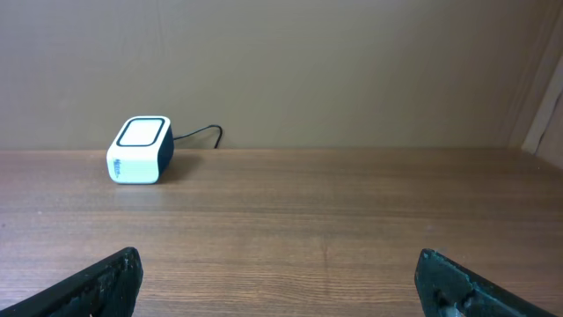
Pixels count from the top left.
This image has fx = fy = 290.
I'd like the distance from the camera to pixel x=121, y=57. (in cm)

It's roughly 57.1 centimeters from the lens.

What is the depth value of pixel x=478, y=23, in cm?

Around 53.8 centimeters.

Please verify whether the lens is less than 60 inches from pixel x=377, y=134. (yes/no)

yes

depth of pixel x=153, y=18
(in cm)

It's roughly 53.9 centimeters from the lens.

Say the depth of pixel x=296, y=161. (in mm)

Depth: 585 millimeters.

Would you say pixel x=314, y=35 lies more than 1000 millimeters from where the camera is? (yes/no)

no

